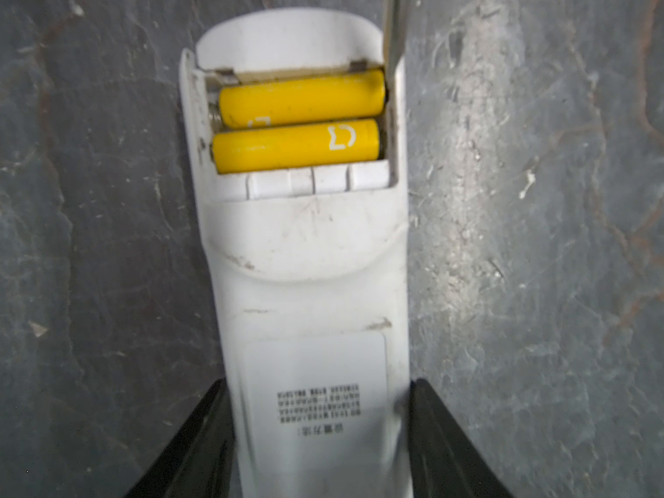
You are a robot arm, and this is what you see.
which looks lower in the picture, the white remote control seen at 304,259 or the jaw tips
The jaw tips.
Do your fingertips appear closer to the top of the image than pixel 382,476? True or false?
True.
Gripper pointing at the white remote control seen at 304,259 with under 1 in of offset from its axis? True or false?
False.
